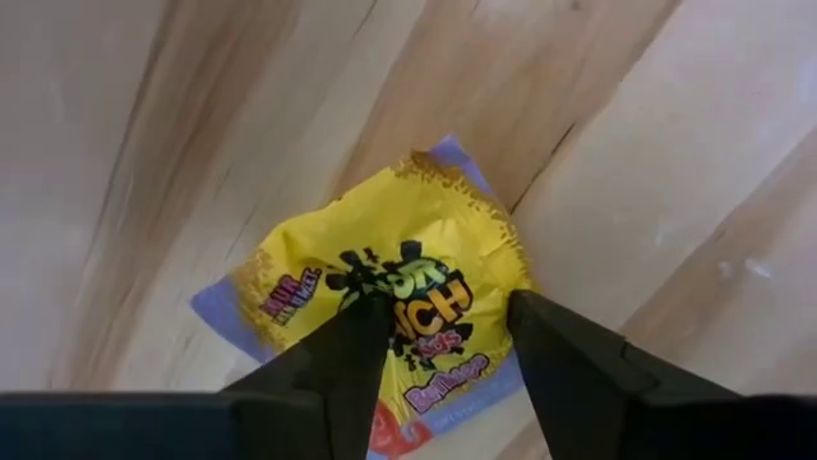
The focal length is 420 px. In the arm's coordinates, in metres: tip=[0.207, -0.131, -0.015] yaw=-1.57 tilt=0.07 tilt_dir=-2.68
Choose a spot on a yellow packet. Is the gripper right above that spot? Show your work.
Yellow packet: at (412, 238)
Where the gripper would land: (450, 306)
Gap right in the image: about -0.010 m
Gap up in the image: about 0.025 m
Image right, in the arm's axes = (cos(yaw), sin(yaw)) = (cos(-1.57), sin(-1.57)) = (0.001, -1.000)
Image up, in the arm's axes = (-sin(yaw), cos(yaw)) = (1.000, 0.001)
Move = gap right * image right + gap up * image up = -0.010 * (0.001, -1.000) + 0.025 * (1.000, 0.001) = (0.025, 0.010) m
New position = tip + move = (0.207, -0.131) + (0.025, 0.010) = (0.232, -0.121) m
Length of the move = sqrt(0.025^2 + 0.010^2) = 0.027 m
Lined up (within 0.02 m)? 0.027 >= 0.02, so no
